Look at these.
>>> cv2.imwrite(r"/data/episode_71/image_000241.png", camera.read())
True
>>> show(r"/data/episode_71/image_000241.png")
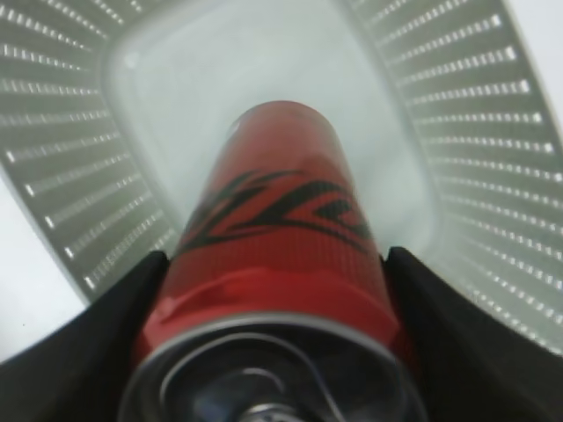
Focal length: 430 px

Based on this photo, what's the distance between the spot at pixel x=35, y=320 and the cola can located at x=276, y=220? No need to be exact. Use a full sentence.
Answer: The distance of the spot at pixel x=35, y=320 from the cola can located at x=276, y=220 is about 8 in.
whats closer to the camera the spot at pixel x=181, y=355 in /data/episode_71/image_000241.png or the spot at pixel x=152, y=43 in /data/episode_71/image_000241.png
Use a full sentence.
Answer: Of the spot at pixel x=181, y=355 in /data/episode_71/image_000241.png and the spot at pixel x=152, y=43 in /data/episode_71/image_000241.png, nearest the camera position is the spot at pixel x=181, y=355 in /data/episode_71/image_000241.png.
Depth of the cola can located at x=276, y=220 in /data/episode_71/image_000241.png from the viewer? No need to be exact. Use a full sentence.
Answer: From the lens, the cola can located at x=276, y=220 in /data/episode_71/image_000241.png is about 3 in away.
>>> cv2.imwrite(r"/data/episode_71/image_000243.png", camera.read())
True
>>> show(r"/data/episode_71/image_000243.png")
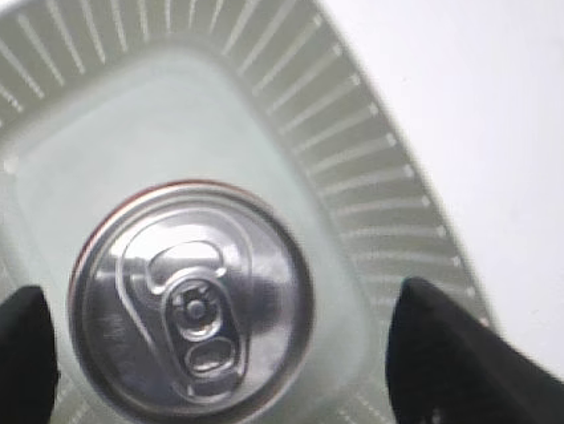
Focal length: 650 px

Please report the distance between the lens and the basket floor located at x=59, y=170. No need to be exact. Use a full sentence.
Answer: The basket floor located at x=59, y=170 is at a depth of 11 in.
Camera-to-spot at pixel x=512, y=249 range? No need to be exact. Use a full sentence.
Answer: The estimated depth of the spot at pixel x=512, y=249 from the camera is 12 in.
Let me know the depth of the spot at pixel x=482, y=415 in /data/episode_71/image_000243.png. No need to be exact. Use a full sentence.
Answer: The range from the camera to the spot at pixel x=482, y=415 in /data/episode_71/image_000243.png is 3 in.
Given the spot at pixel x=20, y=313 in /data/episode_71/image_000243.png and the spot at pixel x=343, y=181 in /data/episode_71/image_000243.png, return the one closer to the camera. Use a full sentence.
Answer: Between the spot at pixel x=20, y=313 in /data/episode_71/image_000243.png and the spot at pixel x=343, y=181 in /data/episode_71/image_000243.png, the one more in the foreground is the spot at pixel x=20, y=313 in /data/episode_71/image_000243.png.
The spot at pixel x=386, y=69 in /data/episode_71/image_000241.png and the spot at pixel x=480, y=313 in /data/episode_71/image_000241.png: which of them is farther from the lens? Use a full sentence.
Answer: Of the spot at pixel x=386, y=69 in /data/episode_71/image_000241.png and the spot at pixel x=480, y=313 in /data/episode_71/image_000241.png, the more remote from the camera is the spot at pixel x=386, y=69 in /data/episode_71/image_000241.png.
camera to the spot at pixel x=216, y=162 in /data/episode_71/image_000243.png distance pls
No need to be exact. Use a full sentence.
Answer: Along the camera's viewing axis, the spot at pixel x=216, y=162 in /data/episode_71/image_000243.png is 11 in out.
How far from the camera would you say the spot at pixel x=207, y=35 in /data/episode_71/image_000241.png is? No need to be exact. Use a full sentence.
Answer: Along the camera's viewing axis, the spot at pixel x=207, y=35 in /data/episode_71/image_000241.png is 8 in out.
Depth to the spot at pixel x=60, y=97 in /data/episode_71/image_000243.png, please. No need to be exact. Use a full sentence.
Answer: The spot at pixel x=60, y=97 in /data/episode_71/image_000243.png is at a depth of 11 in.
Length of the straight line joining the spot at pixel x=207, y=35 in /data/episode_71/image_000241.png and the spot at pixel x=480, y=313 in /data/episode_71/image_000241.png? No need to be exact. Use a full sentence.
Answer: A straight line from the spot at pixel x=207, y=35 in /data/episode_71/image_000241.png to the spot at pixel x=480, y=313 in /data/episode_71/image_000241.png would be 7 in long.
